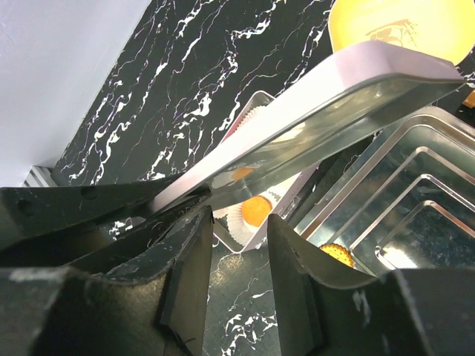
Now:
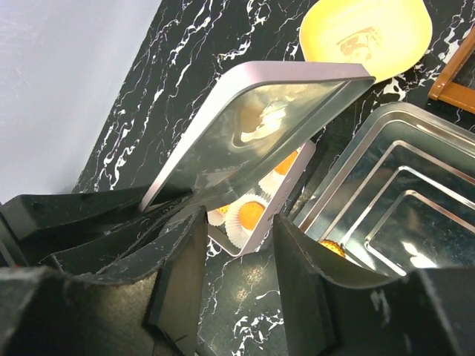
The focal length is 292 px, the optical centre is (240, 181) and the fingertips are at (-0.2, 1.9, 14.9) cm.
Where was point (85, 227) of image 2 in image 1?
[80, 227]
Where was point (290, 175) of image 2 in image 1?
[304, 172]
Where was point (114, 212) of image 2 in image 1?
[120, 211]
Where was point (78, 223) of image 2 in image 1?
[75, 226]
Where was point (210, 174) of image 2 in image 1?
[230, 172]
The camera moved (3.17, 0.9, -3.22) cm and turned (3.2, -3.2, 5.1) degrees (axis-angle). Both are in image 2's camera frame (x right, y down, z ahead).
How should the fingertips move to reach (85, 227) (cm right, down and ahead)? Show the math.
In image 1: (80, 227)
Lens distortion: small
Without the rotation = (80, 227) rotated by (-3.2, 3.2, -5.1) degrees = (104, 255)
Parallax in y = 255 − 227 = 28 px
Pixels from centre = 255 − 181 = 74 px
Depth = (focal length × move down − pixels from centre × move ahead) ÷ parallax = (292 × 0.9 − 74 × (-3.22)) ÷ 28 = (262.8 − (-238.28)) ÷ 28 = 501.08 ÷ 28 = 17.9 cm
Right of the camera = (x − centre x) × depth ÷ focal length = (85 − 240) × 17.9 ÷ 292 = -9.5 cm
Down from the camera = (y − centre y) × depth ÷ focal length = (227 − 181) × 17.9 ÷ 292 = 2.8 cm
From the fingertips = (right, down, depth) − fingertips = (-9.5, 2.8, 17.9) − (-0.2, 1.9, 14.9) = (-9.3, 0.9, 3.0) cm
Between the fingers? no
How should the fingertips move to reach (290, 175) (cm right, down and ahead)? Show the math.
In image 1: (304, 172)
Lens distortion: small
Without the rotation = (304, 172) rotated by (-3.2, 3.2, -5.1) degrees = (321, 182)
Parallax in x = 321 − 290 = 31 px
Pixels from centre = 321 − 240 = 81 px
Depth = (focal length × move right − pixels from centre × move ahead) ÷ parallax = (292 × 3.17 − 81 × (-3.22)) ÷ 31 = (925.64 − (-260.82)) ÷ 31 = 1186.46 ÷ 31 = 38.3 cm
Right of the camera = (x − centre x) × depth ÷ focal length = (290 − 240) × 38.3 ÷ 292 = 6.6 cm
Down from the camera = (y − centre y) × depth ÷ focal length = (175 − 181) × 38.3 ÷ 292 = -0.8 cm
From the fingertips = (right, down, depth) − fingertips = (6.6, -0.8, 38.3) − (-0.2, 1.9, 14.9) = (6.8, -2.7, 23.4) cm
Between the fingers? no
